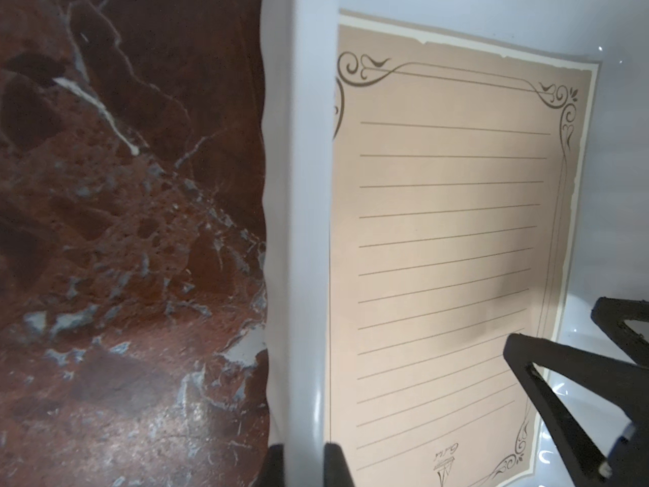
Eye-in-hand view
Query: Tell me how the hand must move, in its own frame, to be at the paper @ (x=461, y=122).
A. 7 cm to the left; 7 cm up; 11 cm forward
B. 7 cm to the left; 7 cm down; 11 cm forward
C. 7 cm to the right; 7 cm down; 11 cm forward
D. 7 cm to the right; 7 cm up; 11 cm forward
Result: D. 7 cm to the right; 7 cm up; 11 cm forward
